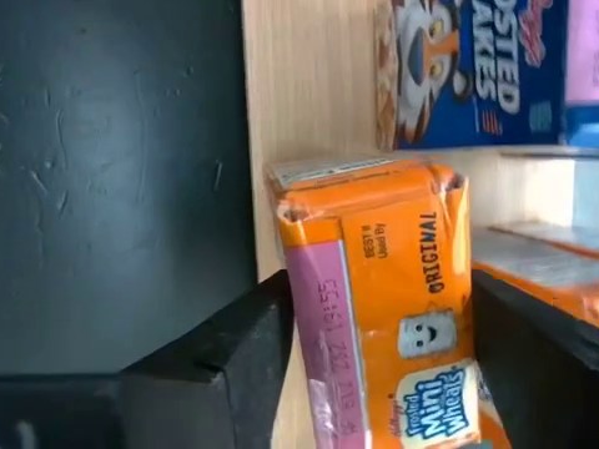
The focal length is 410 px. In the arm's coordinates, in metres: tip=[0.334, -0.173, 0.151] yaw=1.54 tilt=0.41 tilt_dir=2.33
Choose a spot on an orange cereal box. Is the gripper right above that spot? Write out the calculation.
Orange cereal box: at (383, 299)
Going straight down, the gripper lands at: (390, 291)
Gap right in the image ≈ -0.009 m
Gap up in the image ≈ 0.003 m
Image right, in the arm's axes = (cos(yaw), sin(yaw)) = (cos(1.54), sin(1.54)) = (0.031, 1.000)
Image up, in the arm's axes = (-sin(yaw), cos(yaw)) = (-1.000, 0.031)
Move = gap right · image right + gap up · image up = -0.009 · (0.031, 1.000) + 0.003 · (-1.000, 0.031) = (-0.003, -0.009) m
Goal = tip + move = (0.334, -0.173) + (-0.003, -0.009) = (0.331, -0.182) m
Distance to move = √((-0.003)² + (-0.009)²) = 0.009 m
Lined up (within 0.02 m)? 0.009 < 0.02, so yes
